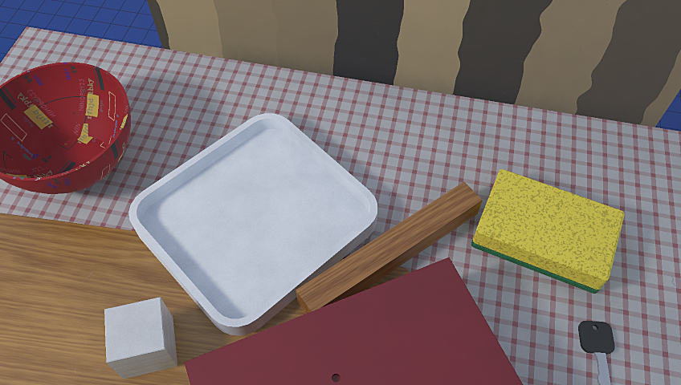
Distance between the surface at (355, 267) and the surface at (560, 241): 14.9 cm
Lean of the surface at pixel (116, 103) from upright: 23 degrees
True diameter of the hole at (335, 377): 0.5 cm
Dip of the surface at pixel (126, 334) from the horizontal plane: 0 degrees
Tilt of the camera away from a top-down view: 33 degrees
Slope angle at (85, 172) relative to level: 82 degrees
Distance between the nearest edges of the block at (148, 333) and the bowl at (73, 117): 10.1 cm
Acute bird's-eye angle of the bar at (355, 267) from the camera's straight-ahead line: 55 degrees
